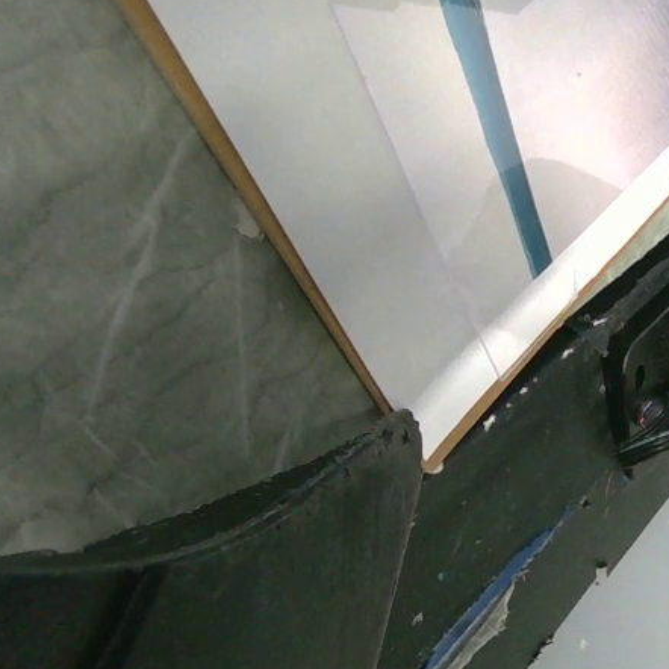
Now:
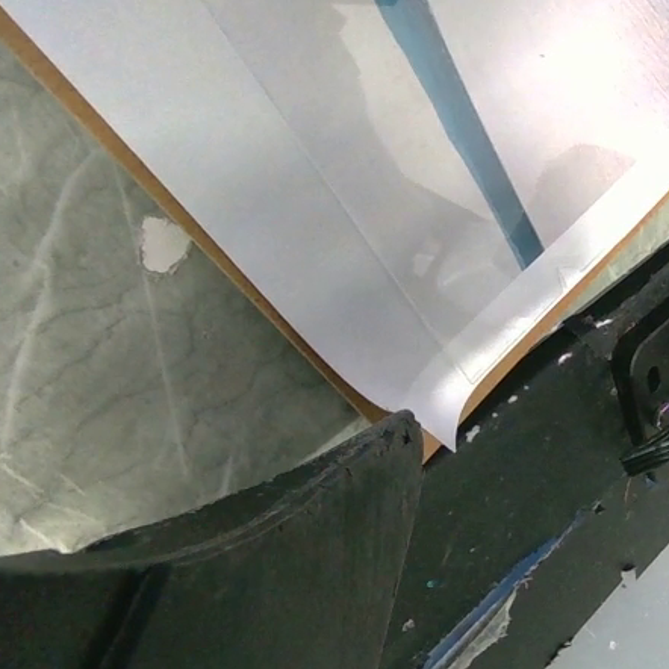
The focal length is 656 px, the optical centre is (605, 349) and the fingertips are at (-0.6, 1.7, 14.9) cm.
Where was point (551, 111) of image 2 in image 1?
[571, 129]
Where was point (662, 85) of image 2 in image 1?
[653, 116]
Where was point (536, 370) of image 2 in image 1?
[543, 364]
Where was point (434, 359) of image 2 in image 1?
[470, 345]
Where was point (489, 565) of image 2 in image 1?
[491, 558]
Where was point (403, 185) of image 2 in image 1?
[449, 185]
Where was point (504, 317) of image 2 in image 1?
[524, 313]
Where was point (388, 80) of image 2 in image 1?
[444, 84]
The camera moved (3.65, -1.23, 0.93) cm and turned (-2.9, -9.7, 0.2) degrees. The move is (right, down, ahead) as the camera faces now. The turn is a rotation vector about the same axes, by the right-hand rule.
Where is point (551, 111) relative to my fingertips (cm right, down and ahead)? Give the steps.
Match in image 1: (571, 129)
Lens distortion: small
With the camera's turn undone = (571, 129) rotated by (2.9, 9.7, -0.2) degrees = (682, 90)
Parallax in x = 682 − 551 = 131 px
Pixels from centre = 682 − 605 = 77 px
Depth = (focal length × move right − pixels from centre × move ahead) / parallax = (656 × 3.65 − 77 × 0.93) / 131 = (2394.4 − 71.61) / 131 = 2322.79 / 131 = 17.7 cm
Right of the camera = (x − centre x) × depth / focal length = (551 − 605) × 17.7 / 656 = -1.5 cm
Down from the camera = (y − centre y) × depth / focal length = (111 − 349) × 17.7 / 656 = -6.4 cm
Offset = (right, down, depth) − fingertips = (-1.5, -6.4, 17.7) − (-0.6, 1.7, 14.9) = (-0.9, -8.1, 2.8) cm
Between the fingers? no
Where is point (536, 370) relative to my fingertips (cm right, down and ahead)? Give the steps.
Match in image 1: (543, 364)
Lens distortion: small
With the camera's turn undone = (543, 364) rotated by (2.9, 9.7, -0.2) degrees = (654, 331)
Parallax in x = 654 − 536 = 118 px
Pixels from centre = 654 − 605 = 49 px
Depth = (focal length × move right − pixels from centre × move ahead) / parallax = (656 × 3.65 − 49 × 0.93) / 118 = (2394.4 − 45.57) / 118 = 2348.83 / 118 = 19.9 cm
Right of the camera = (x − centre x) × depth / focal length = (536 − 605) × 19.9 / 656 = -2.1 cm
Down from the camera = (y − centre y) × depth / focal length = (370 − 349) × 19.9 / 656 = 0.6 cm
Offset = (right, down, depth) − fingertips = (-2.1, 0.6, 19.9) − (-0.6, 1.7, 14.9) = (-1.5, -1.1, 5.0) cm
Between the fingers? no
